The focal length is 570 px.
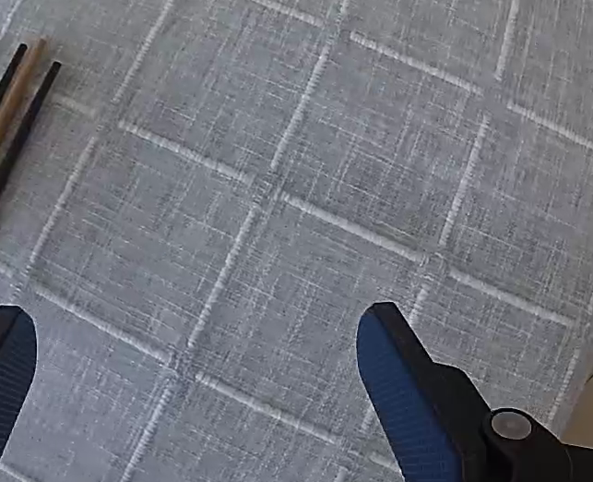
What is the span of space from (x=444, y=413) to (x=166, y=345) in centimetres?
13.6

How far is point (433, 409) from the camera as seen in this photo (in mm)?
87

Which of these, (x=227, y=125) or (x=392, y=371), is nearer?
(x=392, y=371)

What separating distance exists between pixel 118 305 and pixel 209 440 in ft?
0.199

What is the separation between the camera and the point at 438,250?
209 mm

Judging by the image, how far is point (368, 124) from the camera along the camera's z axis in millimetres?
216

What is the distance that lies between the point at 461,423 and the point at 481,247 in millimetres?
136

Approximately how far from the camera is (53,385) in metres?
0.198

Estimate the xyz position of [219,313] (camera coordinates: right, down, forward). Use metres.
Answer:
(-0.028, 0.026, 0.204)

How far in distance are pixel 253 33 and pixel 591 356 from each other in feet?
0.630

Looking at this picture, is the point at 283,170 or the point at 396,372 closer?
the point at 396,372

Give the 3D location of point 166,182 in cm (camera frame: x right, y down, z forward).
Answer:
(-4.9, -2.2, 21.1)

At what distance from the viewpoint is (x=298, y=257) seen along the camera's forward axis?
20.8cm

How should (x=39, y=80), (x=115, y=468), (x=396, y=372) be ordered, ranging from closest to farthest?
(x=396, y=372)
(x=115, y=468)
(x=39, y=80)

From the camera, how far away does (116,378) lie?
199 millimetres

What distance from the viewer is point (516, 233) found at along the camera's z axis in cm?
21.0

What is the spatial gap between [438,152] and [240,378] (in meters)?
0.112

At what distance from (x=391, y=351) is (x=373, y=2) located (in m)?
0.169

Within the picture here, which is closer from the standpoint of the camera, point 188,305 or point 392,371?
point 392,371

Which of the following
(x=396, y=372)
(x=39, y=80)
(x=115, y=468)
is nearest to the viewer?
(x=396, y=372)

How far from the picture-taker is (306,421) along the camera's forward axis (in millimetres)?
199

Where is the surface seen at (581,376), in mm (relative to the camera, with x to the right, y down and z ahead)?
(115, 56, 204)

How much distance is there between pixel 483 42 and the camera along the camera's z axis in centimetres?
22.1
